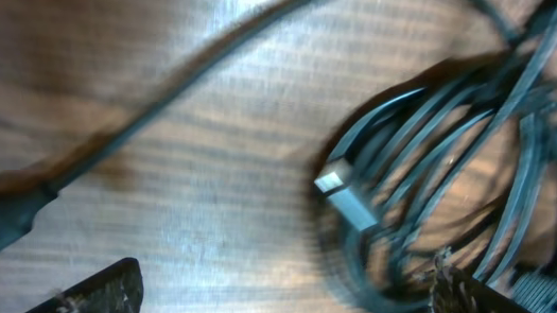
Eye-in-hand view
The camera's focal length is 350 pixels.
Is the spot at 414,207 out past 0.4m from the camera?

No.

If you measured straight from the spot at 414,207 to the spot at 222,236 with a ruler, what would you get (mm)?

I get 87mm.

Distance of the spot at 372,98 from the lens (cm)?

It's roughly 12.7cm from the lens.

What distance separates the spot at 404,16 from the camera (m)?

The camera is 0.118m from the spot at 404,16.

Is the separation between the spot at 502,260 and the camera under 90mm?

No.

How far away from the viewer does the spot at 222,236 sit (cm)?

It's roughly 13.2cm from the lens.

